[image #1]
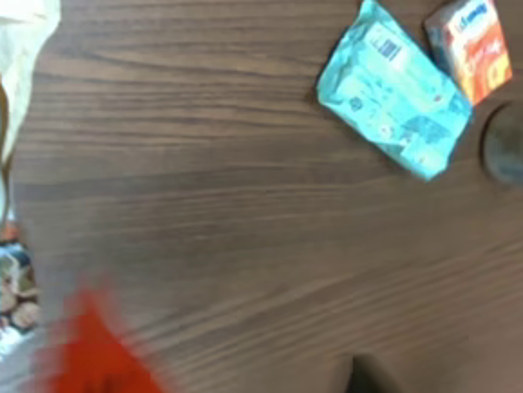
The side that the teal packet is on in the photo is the right.
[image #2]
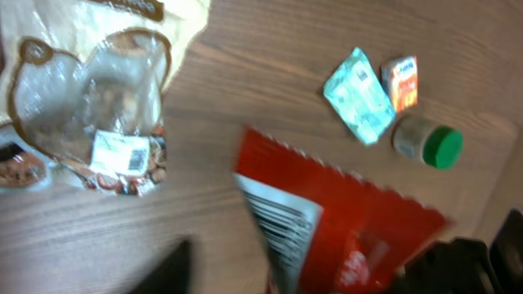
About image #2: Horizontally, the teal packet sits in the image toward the right.
